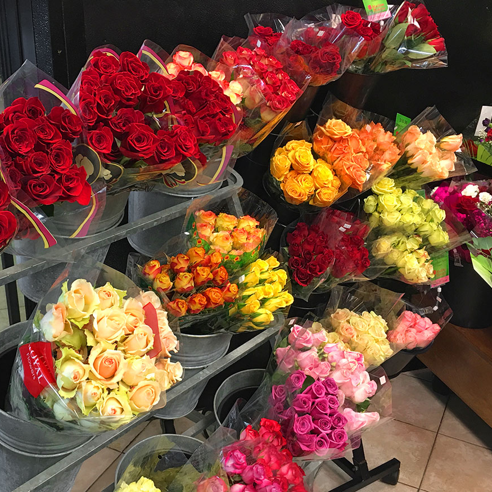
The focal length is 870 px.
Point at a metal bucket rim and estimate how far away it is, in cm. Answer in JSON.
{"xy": [150, 438], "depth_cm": 182.6}
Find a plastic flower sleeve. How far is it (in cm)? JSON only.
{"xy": [93, 353], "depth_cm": 137.7}
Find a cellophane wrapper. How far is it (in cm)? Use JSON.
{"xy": [83, 157], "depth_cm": 143.0}
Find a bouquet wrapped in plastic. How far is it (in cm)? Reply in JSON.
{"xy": [42, 156], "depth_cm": 133.2}
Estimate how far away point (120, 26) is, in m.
1.840
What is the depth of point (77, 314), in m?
1.405
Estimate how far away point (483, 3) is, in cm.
250.9
